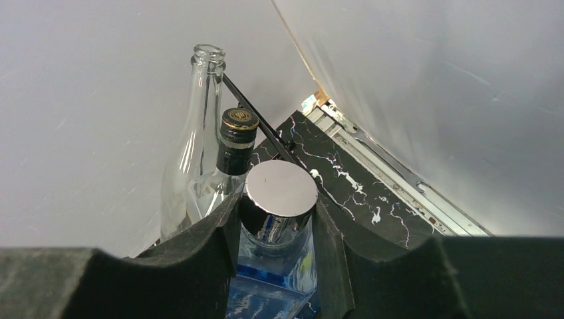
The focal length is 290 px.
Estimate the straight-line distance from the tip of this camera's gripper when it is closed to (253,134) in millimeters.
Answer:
90

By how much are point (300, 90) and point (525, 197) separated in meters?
0.353

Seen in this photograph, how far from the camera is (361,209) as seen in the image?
37.2 cm

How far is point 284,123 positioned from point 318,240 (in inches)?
15.62

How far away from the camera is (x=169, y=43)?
34.0 cm

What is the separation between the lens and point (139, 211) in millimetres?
470

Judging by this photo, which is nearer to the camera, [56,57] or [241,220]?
[241,220]

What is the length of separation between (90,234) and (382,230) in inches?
17.07

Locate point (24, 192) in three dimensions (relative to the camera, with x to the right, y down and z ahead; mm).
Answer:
(-326, 38, 360)

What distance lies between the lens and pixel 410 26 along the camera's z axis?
6.38 inches

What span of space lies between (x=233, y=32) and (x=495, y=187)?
1.080 ft

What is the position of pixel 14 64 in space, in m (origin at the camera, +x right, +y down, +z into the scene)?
(-0.264, -0.096, 0.281)

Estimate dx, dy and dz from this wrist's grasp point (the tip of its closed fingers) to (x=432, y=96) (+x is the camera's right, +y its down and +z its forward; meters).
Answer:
(0.111, -0.063, 0.048)

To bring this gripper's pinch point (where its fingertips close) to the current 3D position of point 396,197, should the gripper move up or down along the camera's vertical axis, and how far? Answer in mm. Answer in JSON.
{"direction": "down", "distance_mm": 27}

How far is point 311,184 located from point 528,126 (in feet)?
0.366

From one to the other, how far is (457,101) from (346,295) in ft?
0.521

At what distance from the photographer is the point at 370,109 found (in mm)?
350

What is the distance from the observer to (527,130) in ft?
0.470

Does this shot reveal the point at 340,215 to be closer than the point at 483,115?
Yes

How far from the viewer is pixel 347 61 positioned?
0.962 ft

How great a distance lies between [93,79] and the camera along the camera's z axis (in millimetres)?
325

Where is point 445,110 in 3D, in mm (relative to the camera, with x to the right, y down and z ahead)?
(112, -36, 197)

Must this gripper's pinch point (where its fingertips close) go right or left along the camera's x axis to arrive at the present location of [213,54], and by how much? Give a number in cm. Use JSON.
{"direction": "left", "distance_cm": 5.4}

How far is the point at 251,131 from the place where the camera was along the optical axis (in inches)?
8.88

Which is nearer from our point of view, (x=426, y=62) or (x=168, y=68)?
(x=426, y=62)

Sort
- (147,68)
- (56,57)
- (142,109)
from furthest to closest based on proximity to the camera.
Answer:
(142,109) > (147,68) > (56,57)

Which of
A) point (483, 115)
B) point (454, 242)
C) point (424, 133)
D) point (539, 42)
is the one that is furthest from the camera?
point (424, 133)
